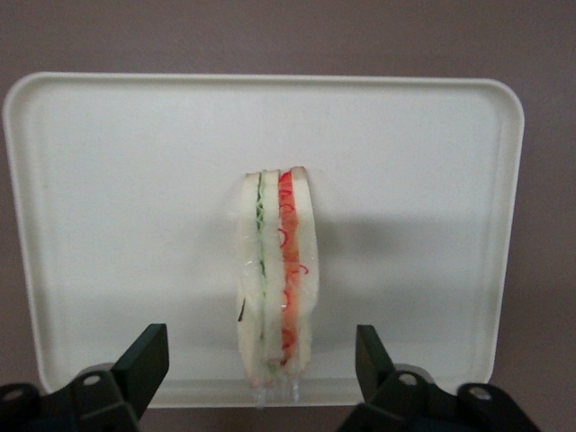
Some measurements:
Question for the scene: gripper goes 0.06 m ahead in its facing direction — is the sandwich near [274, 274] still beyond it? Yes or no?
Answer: No.
